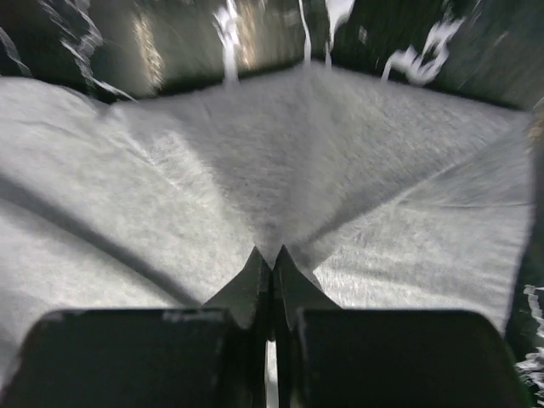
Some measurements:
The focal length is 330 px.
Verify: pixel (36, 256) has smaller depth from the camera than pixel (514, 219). No
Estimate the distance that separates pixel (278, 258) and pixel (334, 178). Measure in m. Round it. About 0.06 metres
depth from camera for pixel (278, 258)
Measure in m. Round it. About 0.12 metres
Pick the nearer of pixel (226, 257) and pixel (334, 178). Pixel (334, 178)
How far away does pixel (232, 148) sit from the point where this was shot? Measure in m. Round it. About 0.17 metres
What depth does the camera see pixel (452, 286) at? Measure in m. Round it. About 0.19 metres
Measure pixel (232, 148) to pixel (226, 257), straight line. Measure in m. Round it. About 0.08 metres
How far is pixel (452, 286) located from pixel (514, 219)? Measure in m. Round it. About 0.05 metres
